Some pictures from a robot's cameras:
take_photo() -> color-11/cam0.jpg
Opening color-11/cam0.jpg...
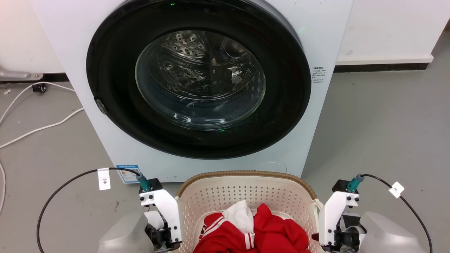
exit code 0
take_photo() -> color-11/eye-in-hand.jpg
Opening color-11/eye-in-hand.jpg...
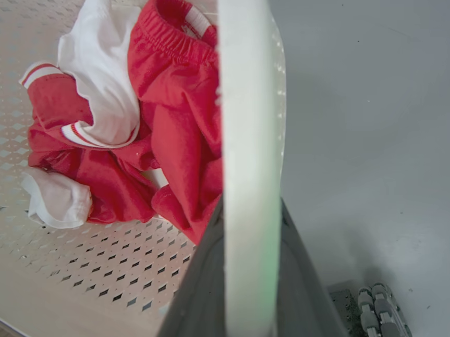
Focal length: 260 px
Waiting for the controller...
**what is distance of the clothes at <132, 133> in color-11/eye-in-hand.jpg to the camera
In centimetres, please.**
23.6 cm

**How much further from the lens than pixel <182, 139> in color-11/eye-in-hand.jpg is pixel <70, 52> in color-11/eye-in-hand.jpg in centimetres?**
3.9 cm

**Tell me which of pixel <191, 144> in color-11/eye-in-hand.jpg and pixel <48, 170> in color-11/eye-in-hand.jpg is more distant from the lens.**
pixel <48, 170> in color-11/eye-in-hand.jpg

